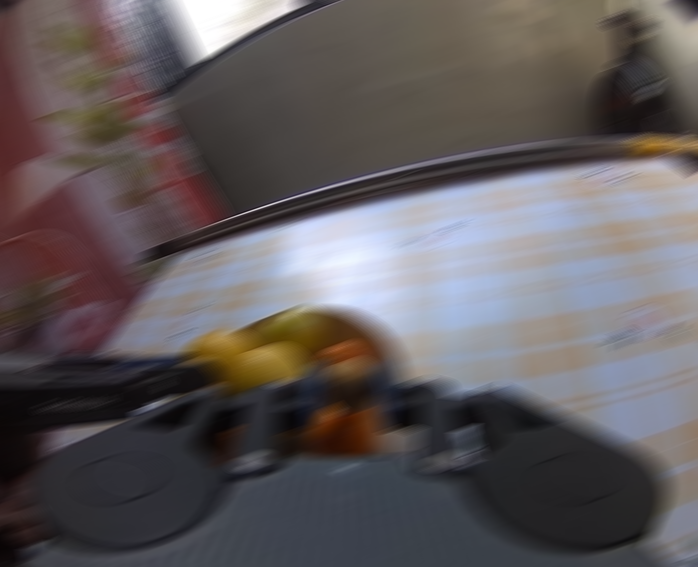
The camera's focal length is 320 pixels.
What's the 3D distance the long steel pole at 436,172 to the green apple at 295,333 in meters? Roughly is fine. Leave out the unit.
0.32
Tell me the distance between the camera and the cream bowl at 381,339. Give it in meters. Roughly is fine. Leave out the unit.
0.21
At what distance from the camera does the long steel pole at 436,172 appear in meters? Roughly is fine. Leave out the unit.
0.42
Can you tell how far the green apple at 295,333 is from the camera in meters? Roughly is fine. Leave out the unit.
0.23
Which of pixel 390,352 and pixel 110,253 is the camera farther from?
pixel 110,253
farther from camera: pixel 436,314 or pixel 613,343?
pixel 436,314
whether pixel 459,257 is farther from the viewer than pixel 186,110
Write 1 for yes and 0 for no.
0
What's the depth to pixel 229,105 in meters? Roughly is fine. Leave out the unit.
1.33
